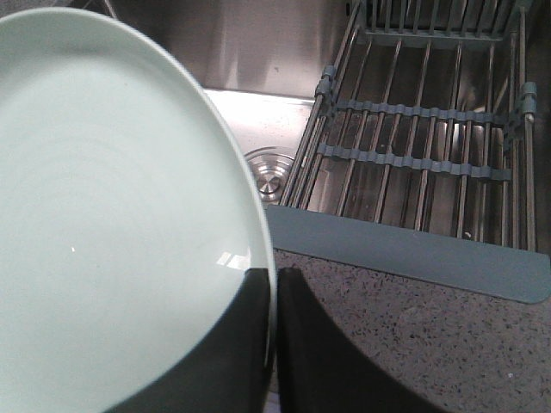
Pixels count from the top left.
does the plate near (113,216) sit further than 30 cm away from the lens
No.
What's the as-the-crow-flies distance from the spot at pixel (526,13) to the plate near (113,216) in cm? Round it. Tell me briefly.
It's about 48 cm.
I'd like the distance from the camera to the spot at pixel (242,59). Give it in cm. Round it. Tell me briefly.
It's 63 cm away.
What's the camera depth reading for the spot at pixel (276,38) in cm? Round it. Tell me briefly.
Looks like 58 cm.
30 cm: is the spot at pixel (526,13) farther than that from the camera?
Yes.
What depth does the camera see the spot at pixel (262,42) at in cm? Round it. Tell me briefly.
Roughly 60 cm from the viewpoint.
